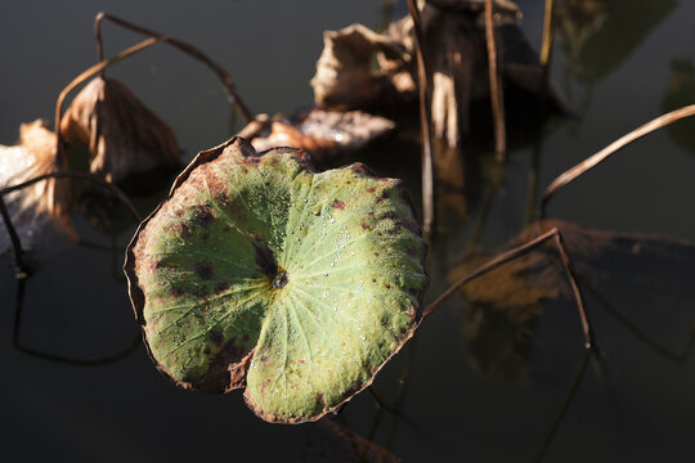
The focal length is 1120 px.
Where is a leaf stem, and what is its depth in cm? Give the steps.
Position in the image: (182, 48)
Edge pixels: (97, 14), (252, 115)
Size in the image = sqrt((252 - 97)**2 + (115 - 14)**2) = 185 px
Actual size ~ 17.3 cm
Depth = focal length * actual size / size in the image = 1120 * 17.3 / 185 = 104.7 cm
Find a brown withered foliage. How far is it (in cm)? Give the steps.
Position in the image: (317, 131)
Edge pixels: (238, 134), (393, 129)
Size in the image = sqrt((393 - 238)**2 + (134 - 129)**2) = 155 px
Actual size ~ 14.7 cm
Depth = focal length * actual size / size in the image = 1120 * 14.7 / 155 = 106.2 cm
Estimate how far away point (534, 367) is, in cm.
86.6
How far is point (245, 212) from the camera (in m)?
0.742
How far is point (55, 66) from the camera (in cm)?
116.7
